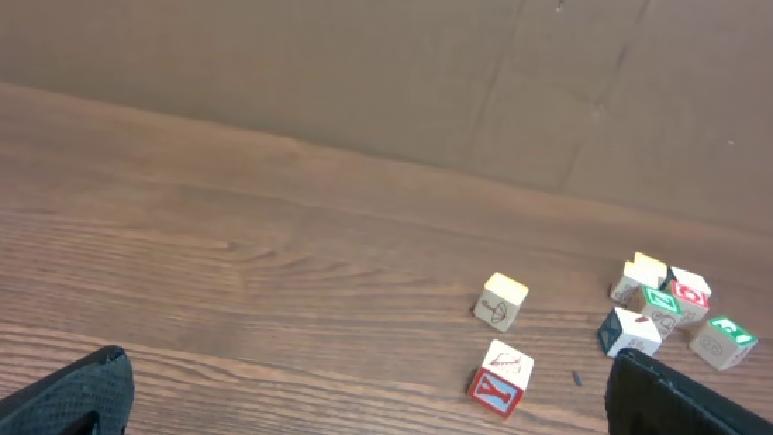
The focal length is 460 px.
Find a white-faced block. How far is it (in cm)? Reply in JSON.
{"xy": [723, 342], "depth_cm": 37.0}
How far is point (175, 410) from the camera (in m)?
0.250
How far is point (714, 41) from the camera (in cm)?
53.6
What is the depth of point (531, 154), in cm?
61.0
